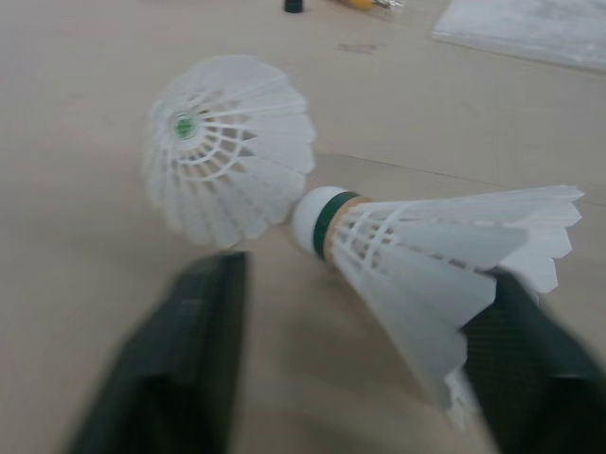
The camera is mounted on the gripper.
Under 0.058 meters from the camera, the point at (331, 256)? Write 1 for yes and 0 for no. 0
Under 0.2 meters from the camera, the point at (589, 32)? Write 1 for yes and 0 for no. 0
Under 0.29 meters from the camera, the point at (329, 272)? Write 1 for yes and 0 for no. 1
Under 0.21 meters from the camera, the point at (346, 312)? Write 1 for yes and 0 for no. 1
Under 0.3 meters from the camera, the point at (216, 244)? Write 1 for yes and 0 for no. 1
